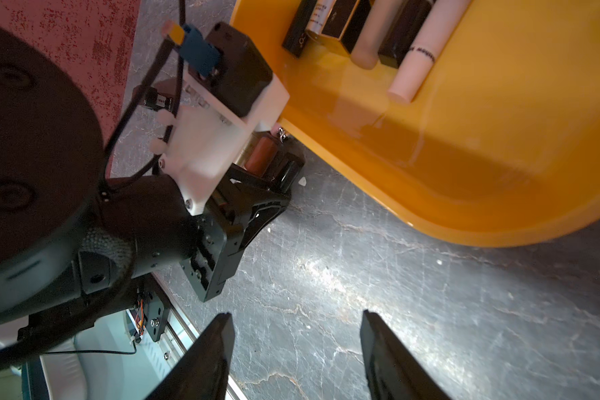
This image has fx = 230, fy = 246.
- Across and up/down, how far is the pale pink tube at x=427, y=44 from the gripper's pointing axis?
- 8.5 centimetres right; 10.5 centimetres up
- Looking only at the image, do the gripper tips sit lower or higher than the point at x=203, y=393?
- higher
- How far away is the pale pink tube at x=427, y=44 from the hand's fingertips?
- 17.4 centimetres
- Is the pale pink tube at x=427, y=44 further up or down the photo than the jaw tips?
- up
